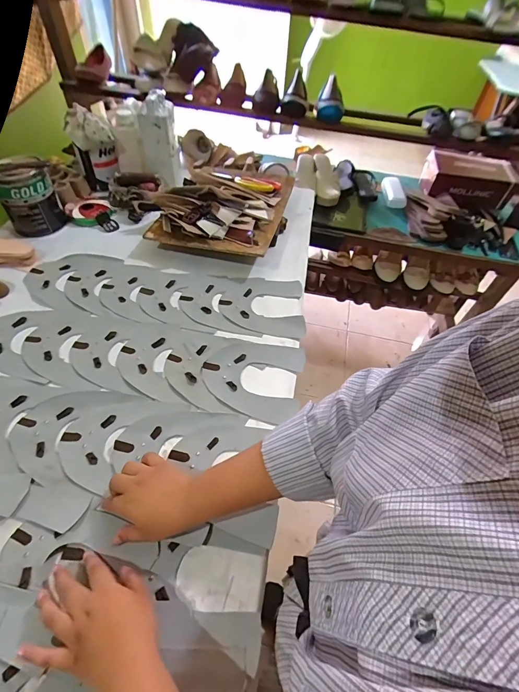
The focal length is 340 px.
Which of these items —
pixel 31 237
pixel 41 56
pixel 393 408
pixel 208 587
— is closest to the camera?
pixel 393 408

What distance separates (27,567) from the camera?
38.8cm

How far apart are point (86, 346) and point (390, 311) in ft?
4.753

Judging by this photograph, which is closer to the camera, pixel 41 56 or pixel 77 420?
pixel 77 420

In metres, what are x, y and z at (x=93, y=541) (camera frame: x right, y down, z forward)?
(-0.197, 0.232, 0.409)

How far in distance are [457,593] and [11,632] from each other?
0.447m

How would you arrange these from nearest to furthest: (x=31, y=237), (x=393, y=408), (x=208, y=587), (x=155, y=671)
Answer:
(x=393, y=408)
(x=155, y=671)
(x=208, y=587)
(x=31, y=237)

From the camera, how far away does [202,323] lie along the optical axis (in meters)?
0.636

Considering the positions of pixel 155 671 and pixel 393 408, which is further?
pixel 155 671

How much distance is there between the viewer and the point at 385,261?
1277 millimetres

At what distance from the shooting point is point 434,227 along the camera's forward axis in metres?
1.065

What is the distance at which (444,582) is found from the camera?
154 millimetres

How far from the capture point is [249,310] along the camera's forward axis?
0.658 meters

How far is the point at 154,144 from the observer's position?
0.819 metres

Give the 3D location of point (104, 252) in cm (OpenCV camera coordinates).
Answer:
(-33.7, -20.4, 74.9)

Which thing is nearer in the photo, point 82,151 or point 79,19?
point 82,151

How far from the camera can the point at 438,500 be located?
0.171 meters

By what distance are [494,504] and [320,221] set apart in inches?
42.09

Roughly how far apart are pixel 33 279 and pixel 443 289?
1.272 m

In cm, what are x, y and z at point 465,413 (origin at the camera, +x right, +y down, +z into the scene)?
(11.1, 3.6, 18.5)

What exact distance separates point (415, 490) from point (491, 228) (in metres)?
1.258

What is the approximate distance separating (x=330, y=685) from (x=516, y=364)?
0.191 m

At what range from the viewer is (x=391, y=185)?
1223 mm
